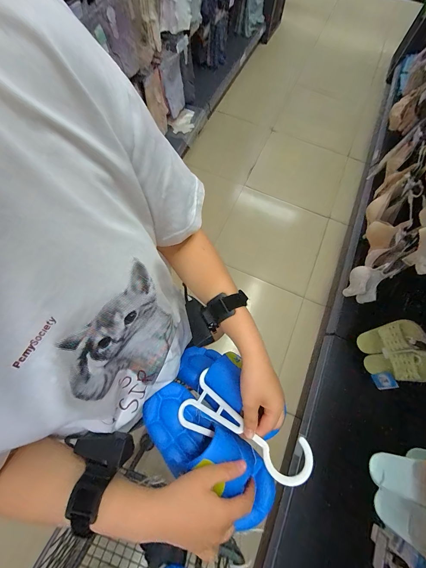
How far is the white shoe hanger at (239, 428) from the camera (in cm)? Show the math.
Edge pixels: (185, 399), (308, 478)
Real size parallel to the image plane ≈ 20.8 cm
Size in the image = √((308 - 185)² + (478 - 399)²) = 146 px
Focal length ≈ 250 px
Distance = focal length · real size / size in the image = 250 · 20.8 / 146 = 35.6 cm
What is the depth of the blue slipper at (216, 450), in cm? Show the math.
Edge pixels: (145, 402), (268, 512)
Real size parallel to the image plane ≈ 23.9 cm
Size in the image = √((268 - 145)² + (512 - 402)²) = 165 px
Distance = focal length · real size / size in the image = 250 · 23.9 / 165 = 36.2 cm
